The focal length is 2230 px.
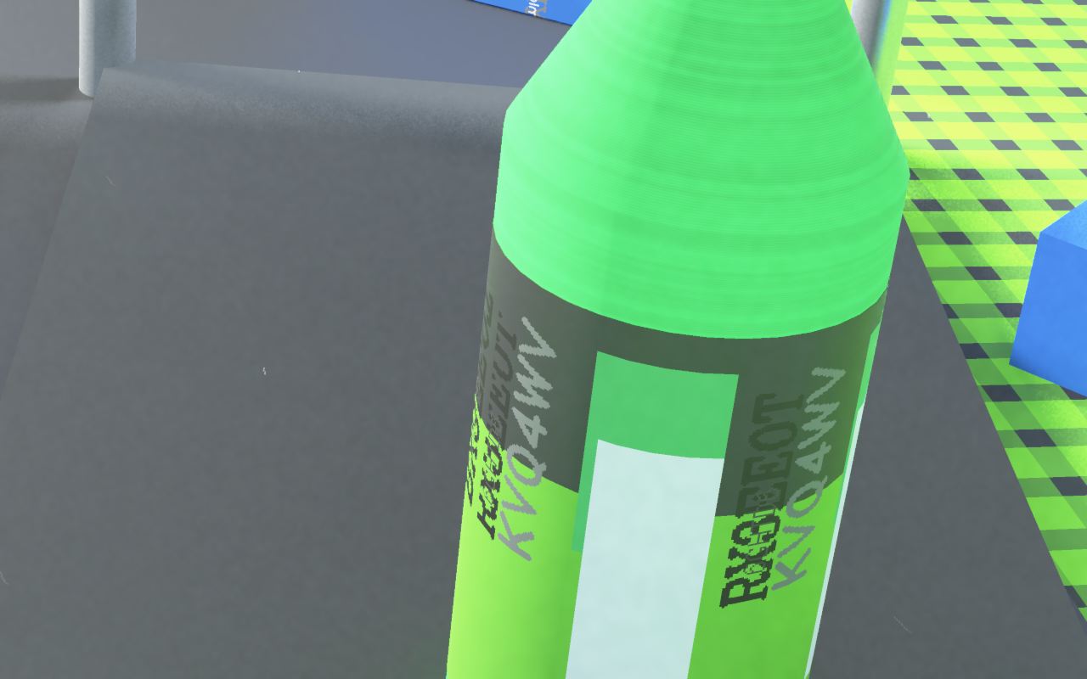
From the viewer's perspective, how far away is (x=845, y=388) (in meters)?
0.362

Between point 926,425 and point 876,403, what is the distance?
1.4 cm

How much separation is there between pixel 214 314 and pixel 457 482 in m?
0.092

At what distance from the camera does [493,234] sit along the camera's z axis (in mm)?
369

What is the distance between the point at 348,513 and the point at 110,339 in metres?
0.091

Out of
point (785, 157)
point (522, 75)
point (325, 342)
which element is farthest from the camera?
point (522, 75)

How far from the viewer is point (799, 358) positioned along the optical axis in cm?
35.0

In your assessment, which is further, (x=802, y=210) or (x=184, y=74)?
(x=184, y=74)

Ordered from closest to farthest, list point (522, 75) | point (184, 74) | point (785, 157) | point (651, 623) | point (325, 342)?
point (785, 157) → point (651, 623) → point (325, 342) → point (184, 74) → point (522, 75)

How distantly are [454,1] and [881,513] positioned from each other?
34.3 cm

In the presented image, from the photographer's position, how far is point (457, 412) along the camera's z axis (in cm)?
52.5

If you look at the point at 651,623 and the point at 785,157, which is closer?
the point at 785,157

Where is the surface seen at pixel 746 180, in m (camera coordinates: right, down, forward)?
(0.031, -0.024, 0.335)

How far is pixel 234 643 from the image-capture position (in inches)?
17.29

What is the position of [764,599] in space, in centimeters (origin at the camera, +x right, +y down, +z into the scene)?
(3.7, 4.4, 37.4)

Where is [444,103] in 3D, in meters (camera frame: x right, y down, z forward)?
(-0.030, -0.072, 0.682)

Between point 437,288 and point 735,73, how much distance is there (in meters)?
0.250

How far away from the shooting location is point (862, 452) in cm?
52.8

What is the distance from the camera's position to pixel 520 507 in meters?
0.372

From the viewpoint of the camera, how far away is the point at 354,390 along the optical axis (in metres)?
0.528

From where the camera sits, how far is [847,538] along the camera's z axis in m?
0.495

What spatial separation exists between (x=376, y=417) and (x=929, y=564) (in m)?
0.131
